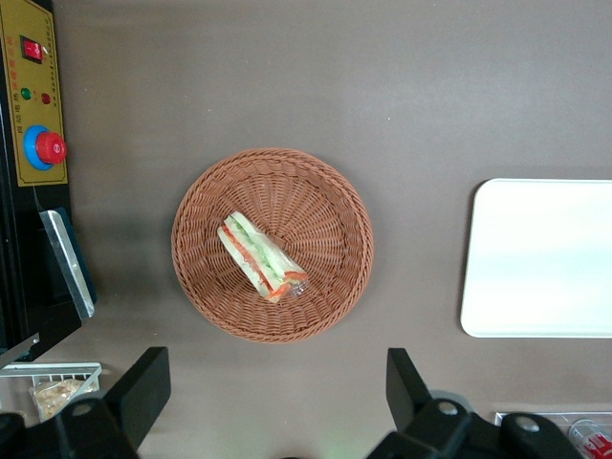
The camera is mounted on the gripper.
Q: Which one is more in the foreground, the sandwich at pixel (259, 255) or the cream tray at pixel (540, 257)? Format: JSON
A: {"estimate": "sandwich"}
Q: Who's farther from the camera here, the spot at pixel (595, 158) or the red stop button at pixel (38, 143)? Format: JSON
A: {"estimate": "spot at pixel (595, 158)"}
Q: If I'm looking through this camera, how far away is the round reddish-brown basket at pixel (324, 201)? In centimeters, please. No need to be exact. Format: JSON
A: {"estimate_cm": 57}
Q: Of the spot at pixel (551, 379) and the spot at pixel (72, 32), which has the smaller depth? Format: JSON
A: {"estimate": "spot at pixel (72, 32)"}
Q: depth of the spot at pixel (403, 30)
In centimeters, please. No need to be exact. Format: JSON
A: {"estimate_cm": 53}
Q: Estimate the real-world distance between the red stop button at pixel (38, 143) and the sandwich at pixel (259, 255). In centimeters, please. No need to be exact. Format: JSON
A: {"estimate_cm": 32}
